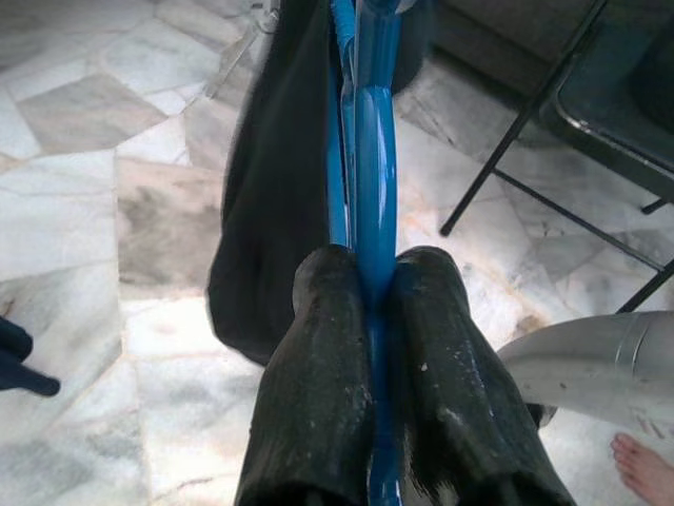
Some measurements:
> Measure how much further back point (43,276) is relative to point (430,336).
0.744 metres
> If you measured straight from point (542,110) to point (503,198) with a ruler, what would you get?
0.436 metres
> Between point (440,331) and point (572,81), which is further from where the shot was taken?
point (572,81)
> How much distance separates the camera from point (94,191)?
0.910 metres
